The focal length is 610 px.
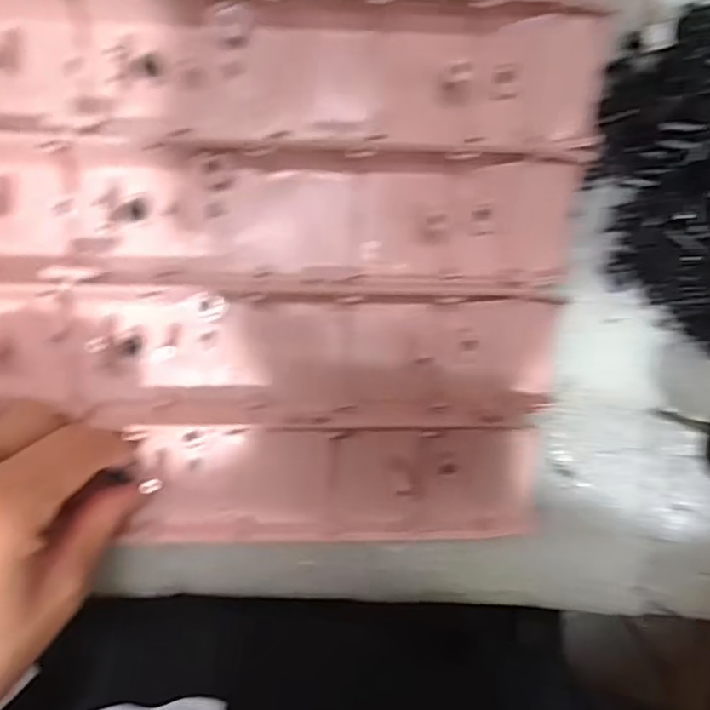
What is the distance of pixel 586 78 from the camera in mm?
251

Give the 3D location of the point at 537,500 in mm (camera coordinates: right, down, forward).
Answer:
(78, 63, 263)

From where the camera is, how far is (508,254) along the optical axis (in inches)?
10.19

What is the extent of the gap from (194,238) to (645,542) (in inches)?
9.11

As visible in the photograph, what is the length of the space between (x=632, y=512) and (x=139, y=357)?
8.65 inches

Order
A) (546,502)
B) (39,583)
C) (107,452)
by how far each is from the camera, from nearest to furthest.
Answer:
(39,583) < (107,452) < (546,502)

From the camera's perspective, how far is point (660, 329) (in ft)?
0.873

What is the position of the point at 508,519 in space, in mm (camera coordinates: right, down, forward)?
(64, 70, 256)

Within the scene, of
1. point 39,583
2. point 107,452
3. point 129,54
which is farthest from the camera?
point 129,54

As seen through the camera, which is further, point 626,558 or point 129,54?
point 626,558

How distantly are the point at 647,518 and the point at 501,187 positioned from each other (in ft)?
0.506

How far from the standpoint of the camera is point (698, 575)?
0.272 m

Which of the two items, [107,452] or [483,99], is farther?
[483,99]

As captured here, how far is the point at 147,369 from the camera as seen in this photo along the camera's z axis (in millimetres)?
246

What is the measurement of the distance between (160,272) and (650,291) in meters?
0.199

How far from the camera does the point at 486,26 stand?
24.4 centimetres

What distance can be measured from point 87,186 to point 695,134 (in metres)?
0.232

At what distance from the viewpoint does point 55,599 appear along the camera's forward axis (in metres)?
0.188

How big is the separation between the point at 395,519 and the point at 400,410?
0.047 metres

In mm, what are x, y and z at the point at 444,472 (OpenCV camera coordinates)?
(37, 50, 255)

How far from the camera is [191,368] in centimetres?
24.9

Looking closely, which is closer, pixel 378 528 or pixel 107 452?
pixel 107 452

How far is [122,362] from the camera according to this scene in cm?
24.7
